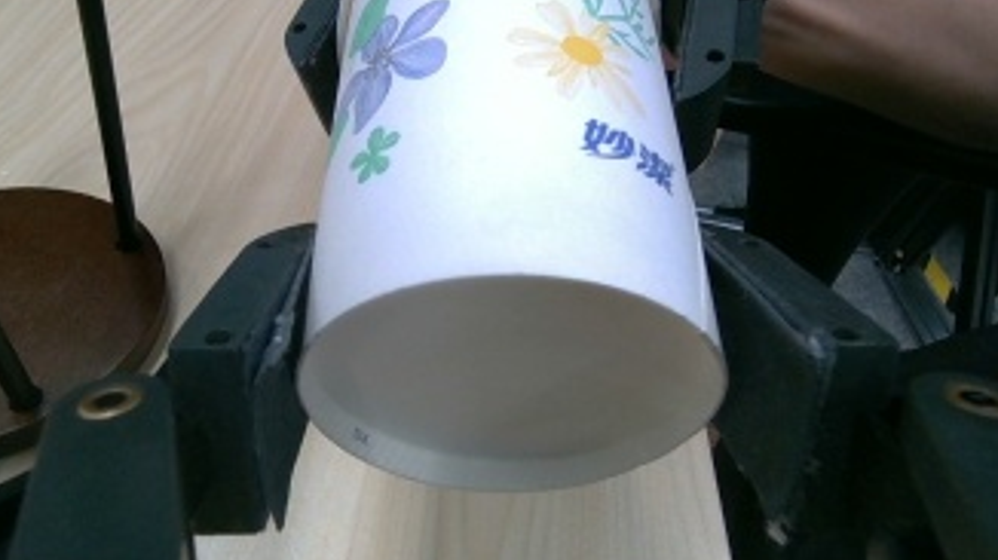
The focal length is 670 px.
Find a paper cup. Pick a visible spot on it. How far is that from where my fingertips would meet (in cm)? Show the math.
Where the fingertips would meet: pixel (494, 273), depth ~ 11.4 cm
Paper cup: pixel (512, 368), depth ~ 7.3 cm
Forward = object depth - fingertip depth = 7.3 - 11.4 = -4.1 cm
Right of the fingertips ~ -0.1 cm
Down from the fingertips ~ 0.8 cm
Total distance = sqrt(forward**2 + right**2 + down**2) = sqrt((-4.1)**2 + (-0.1)**2 + 0.8**2) = 4.2 cm
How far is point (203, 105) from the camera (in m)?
0.319
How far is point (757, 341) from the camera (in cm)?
7.2
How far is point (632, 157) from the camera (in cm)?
7.2
